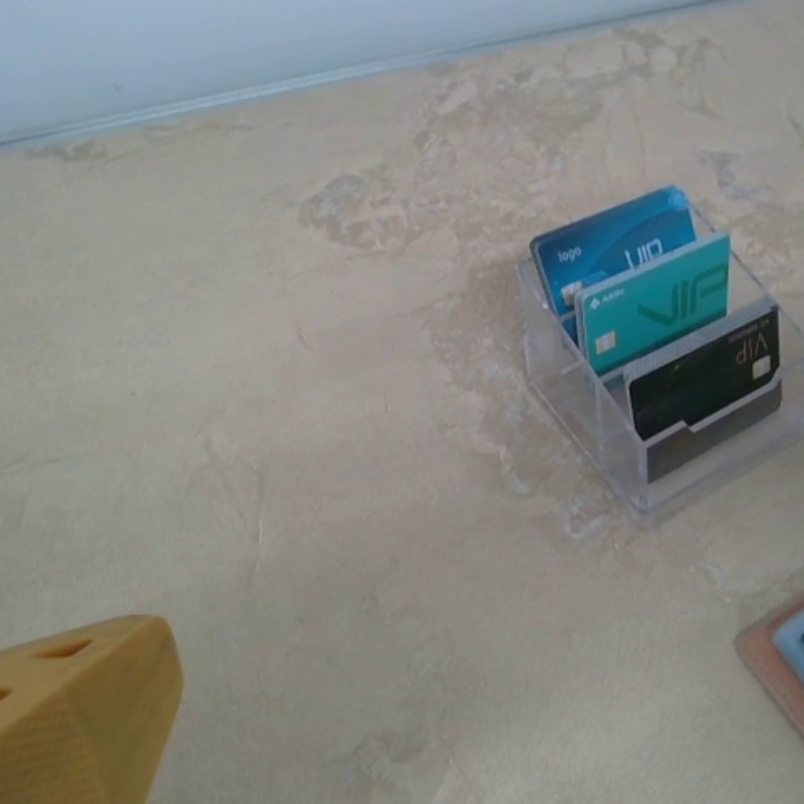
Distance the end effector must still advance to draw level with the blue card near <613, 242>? 238 millimeters
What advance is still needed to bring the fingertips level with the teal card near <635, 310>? 217 millimeters
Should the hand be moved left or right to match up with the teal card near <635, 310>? right
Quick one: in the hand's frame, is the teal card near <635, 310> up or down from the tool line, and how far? 23 millimeters down
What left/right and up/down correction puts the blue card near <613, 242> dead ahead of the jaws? 56 millimeters right; 3 millimeters up
